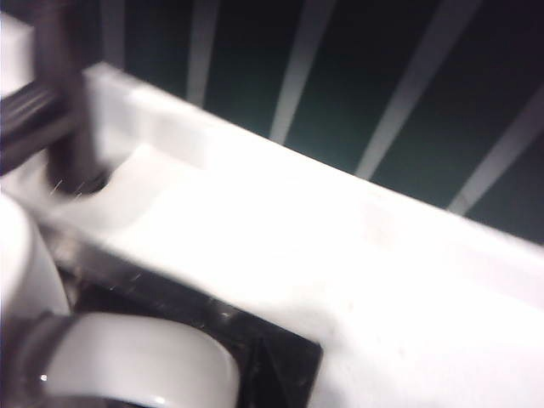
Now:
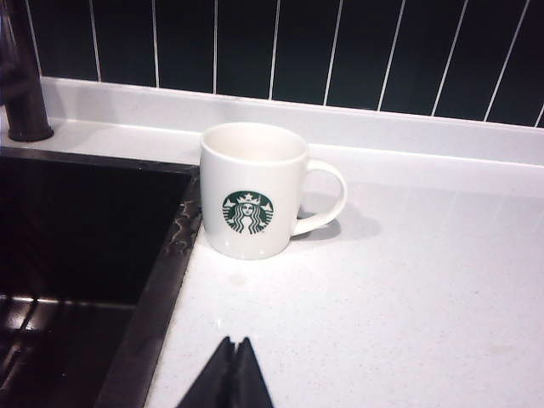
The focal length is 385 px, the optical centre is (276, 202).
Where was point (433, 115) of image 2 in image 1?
out of view
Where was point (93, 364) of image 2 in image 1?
out of view
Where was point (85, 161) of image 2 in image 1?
[121, 296]
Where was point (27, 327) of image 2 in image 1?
out of view
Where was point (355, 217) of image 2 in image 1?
out of view
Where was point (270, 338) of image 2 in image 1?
out of view
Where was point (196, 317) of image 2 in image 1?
out of view
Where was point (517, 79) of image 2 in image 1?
out of view
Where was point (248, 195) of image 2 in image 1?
out of view
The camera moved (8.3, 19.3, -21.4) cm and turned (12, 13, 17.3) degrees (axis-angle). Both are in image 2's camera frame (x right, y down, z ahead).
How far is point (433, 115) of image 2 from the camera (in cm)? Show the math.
Same point in image 1: out of view, so can't triangulate
Estimated depth ≈ 55.9 cm
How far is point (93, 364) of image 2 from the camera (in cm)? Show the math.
Same point in image 1: out of view, so can't triangulate
Estimated depth ≈ 43.7 cm
